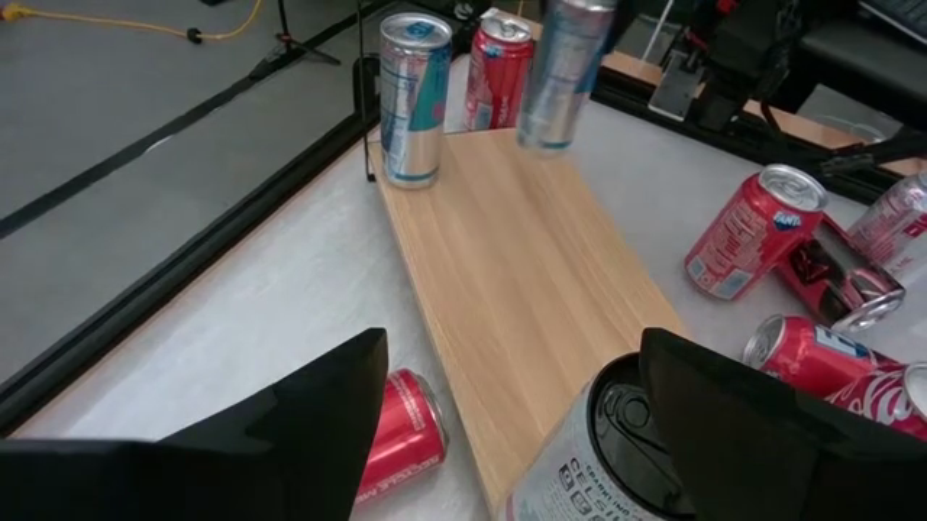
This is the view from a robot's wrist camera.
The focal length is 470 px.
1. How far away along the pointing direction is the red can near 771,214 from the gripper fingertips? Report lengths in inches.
Approximately 10.4 in.
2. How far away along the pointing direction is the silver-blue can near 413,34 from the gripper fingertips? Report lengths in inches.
Approximately 10.8 in.
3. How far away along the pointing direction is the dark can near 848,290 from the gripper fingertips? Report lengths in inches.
Approximately 11.1 in.
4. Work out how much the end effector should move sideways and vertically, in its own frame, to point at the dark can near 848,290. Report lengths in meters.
Right 0.325 m and down 0.105 m.
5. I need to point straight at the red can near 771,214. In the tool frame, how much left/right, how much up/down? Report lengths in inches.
Right 9.1 in and down 1.3 in.
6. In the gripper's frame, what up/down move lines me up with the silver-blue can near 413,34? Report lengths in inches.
Up 3.8 in.
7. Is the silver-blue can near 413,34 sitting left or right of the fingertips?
Left.
